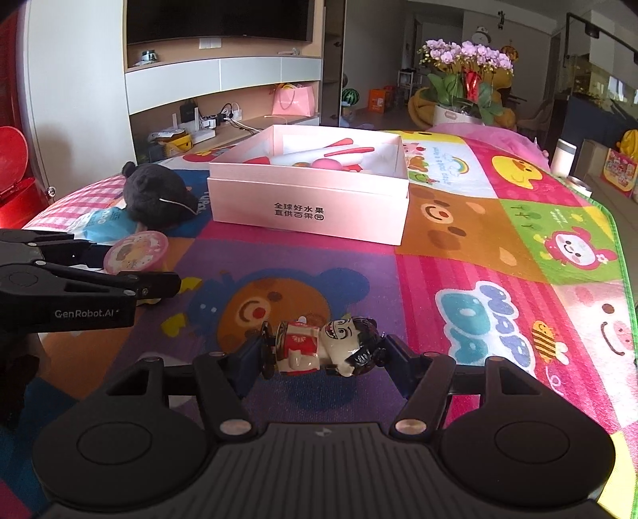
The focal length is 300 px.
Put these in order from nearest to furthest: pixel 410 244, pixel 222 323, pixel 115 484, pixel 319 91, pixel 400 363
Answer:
pixel 115 484, pixel 400 363, pixel 222 323, pixel 410 244, pixel 319 91

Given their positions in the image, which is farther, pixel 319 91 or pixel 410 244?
pixel 319 91

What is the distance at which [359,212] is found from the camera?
26.8 cm

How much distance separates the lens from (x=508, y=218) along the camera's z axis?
0.371m

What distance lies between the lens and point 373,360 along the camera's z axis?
0.379 feet

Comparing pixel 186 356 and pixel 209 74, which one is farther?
pixel 209 74

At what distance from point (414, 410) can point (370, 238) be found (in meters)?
0.230

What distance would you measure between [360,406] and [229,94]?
6.915 ft

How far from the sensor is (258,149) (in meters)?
0.376

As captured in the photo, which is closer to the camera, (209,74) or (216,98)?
(209,74)

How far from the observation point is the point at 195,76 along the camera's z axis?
3.742 ft

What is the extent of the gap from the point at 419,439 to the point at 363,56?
13.699 feet

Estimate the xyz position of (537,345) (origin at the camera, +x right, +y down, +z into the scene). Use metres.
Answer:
(0.183, 0.065, 0.200)

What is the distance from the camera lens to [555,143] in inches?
59.89

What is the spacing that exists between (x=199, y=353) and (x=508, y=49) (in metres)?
5.780

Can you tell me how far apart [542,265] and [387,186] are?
233mm

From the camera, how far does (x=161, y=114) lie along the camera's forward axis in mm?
1306

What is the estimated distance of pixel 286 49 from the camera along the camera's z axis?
1.758 metres

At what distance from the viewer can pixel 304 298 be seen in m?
0.224

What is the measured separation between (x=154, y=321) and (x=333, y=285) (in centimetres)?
14.2

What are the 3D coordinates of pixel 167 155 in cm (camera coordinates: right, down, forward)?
(-78.0, -57.3, 127.7)

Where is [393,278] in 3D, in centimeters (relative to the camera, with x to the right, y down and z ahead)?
(5.9, 0.8, 24.5)

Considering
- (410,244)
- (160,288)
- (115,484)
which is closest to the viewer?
(115,484)
